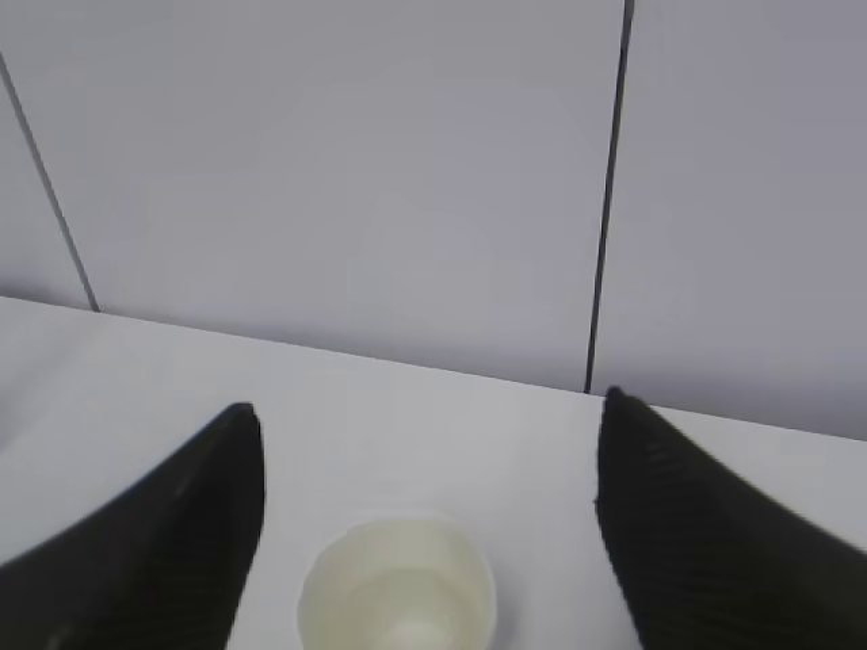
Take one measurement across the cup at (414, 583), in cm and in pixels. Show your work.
Physical size ~ 7.2 cm
Endpoints: (304, 583), (493, 583)
Apparent size = 493 - 304 = 189 px
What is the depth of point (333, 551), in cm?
26.5
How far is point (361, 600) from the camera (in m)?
0.289
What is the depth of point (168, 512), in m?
0.081
